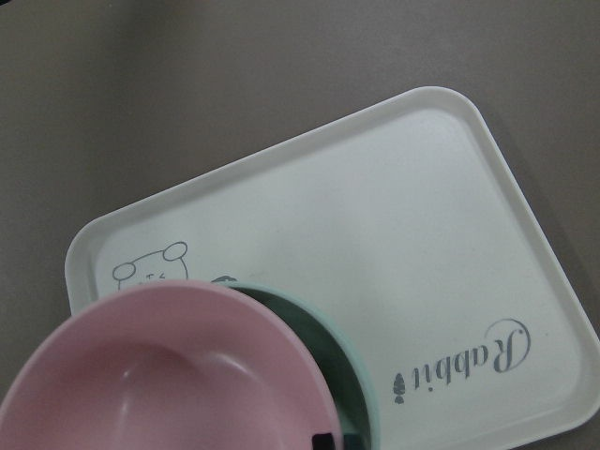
Operator: Find the depth of the spot at [234, 315].
Robot: It's roughly 7.6in from the lens.
Operator: I'd like the distance from the camera to the pink bowl at [160, 376].
Robot: 8.3in or so.
Operator: Assess if the spot at [93, 32] is at a larger distance from the camera than the spot at [559, 162]. Return a boolean.
Robot: true
Operator: Distance from camera: which is greater, the spot at [198, 49] or the spot at [48, 390]?
Robot: The spot at [198, 49], I'd say.
Operator: Roughly how far is the spot at [198, 49] from the pink bowl at [160, 376] in the actual scene?
Robot: roughly 10.2in
Operator: Work out how far the spot at [559, 162] is from the spot at [48, 390].
Robot: My estimate is 12.1in.
Operator: Please tell me the depth of the spot at [387, 100] as seen from the camera.
Robot: That's 11.8in.
